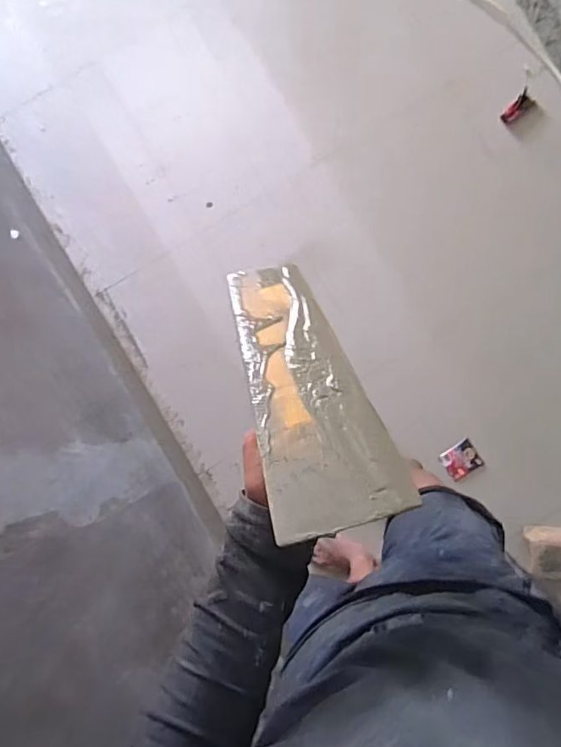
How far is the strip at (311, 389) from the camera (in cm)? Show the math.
Edge pixels: (293, 264), (346, 530)
Actual size ≈ 24.0 cm
Size in the image = √((346 - 293)² + (530 - 264)²) = 271 px
Focal length ≈ 530 px
Depth = focal length × actual size / size in the image = 530 × 24.0 / 271 = 46.9 cm
